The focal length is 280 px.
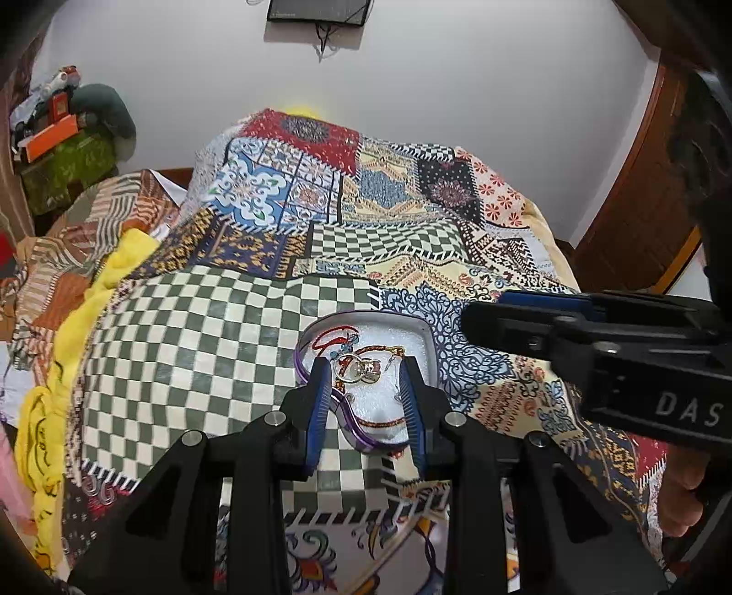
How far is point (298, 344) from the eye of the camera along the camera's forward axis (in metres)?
0.174

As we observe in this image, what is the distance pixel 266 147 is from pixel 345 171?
159mm

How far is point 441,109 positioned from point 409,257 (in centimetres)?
122.1

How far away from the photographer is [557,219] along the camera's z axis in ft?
5.523

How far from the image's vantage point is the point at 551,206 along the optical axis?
5.216ft

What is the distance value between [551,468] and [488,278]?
0.267m

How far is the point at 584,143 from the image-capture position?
120.3 cm

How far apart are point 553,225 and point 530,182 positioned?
49.7 centimetres

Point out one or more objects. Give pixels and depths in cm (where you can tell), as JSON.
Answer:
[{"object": "shallow heart-shaped tray", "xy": [423, 332], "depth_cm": 20.4}, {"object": "yellow cloth", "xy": [92, 293]}, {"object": "braided red-and-gold bracelet", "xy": [394, 350]}, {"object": "red cord bracelet", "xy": [335, 340]}, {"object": "patchwork bedspread", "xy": [320, 220], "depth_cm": 39.3}, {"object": "ring", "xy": [362, 367]}]

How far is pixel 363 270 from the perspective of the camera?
0.282m

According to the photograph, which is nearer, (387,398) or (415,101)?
(387,398)

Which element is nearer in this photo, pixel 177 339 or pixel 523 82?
pixel 177 339

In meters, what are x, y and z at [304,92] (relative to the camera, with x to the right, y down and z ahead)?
(-0.276, -0.898, 0.993)

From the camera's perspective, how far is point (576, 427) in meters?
0.171

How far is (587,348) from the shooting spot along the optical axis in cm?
5.4

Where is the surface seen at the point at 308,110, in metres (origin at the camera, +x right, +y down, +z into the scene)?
(-0.268, -0.838, 1.065)

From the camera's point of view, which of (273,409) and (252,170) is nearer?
(273,409)

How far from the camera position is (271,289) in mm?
228
